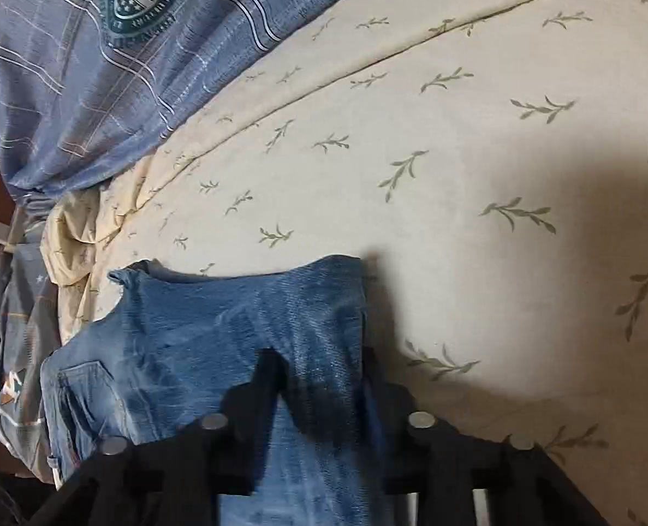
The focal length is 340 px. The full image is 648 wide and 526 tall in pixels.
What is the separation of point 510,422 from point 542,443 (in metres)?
0.01

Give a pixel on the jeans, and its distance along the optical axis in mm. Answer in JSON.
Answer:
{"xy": [209, 321], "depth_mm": 167}

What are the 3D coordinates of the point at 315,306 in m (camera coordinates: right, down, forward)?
(-0.003, 0.016, 0.119)

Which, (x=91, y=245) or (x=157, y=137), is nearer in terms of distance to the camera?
(x=157, y=137)

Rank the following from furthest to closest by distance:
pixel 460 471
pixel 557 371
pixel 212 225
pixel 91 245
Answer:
pixel 91 245 > pixel 212 225 > pixel 557 371 > pixel 460 471

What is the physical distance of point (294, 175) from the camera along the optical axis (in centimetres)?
18.3

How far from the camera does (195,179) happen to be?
0.27 meters

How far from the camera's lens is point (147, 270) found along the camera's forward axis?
24.2 centimetres

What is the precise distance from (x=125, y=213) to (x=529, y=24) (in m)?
0.44

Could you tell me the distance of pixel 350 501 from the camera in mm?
93

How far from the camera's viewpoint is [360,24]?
18.5 centimetres

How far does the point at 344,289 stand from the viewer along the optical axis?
4.76 inches

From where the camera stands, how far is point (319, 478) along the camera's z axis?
0.333ft

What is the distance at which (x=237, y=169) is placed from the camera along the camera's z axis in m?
0.23

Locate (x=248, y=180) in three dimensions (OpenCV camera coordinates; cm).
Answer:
(-4.9, -5.4, 21.1)

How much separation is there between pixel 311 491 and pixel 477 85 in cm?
18.0

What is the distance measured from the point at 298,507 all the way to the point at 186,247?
192 mm

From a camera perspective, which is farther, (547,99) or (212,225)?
(212,225)
